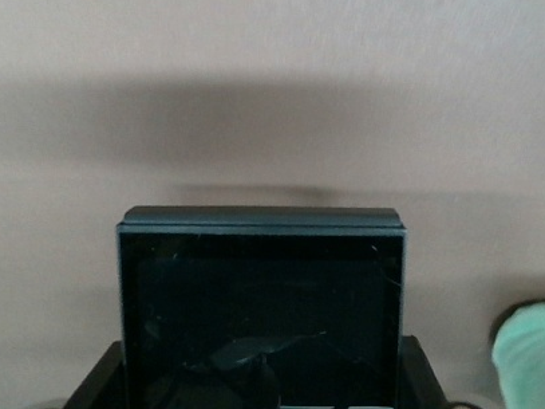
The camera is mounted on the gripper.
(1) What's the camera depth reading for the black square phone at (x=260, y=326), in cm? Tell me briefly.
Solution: The z-distance from the camera to the black square phone at (x=260, y=326) is 13.9 cm.
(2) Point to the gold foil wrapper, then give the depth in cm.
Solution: This photo doesn't show any gold foil wrapper.
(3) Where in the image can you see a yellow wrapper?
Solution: I don't see any yellow wrapper in this image.
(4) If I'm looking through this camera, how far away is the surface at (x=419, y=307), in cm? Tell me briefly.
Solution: Seen from the camera, the surface at (x=419, y=307) lies at a depth of 19.5 cm.
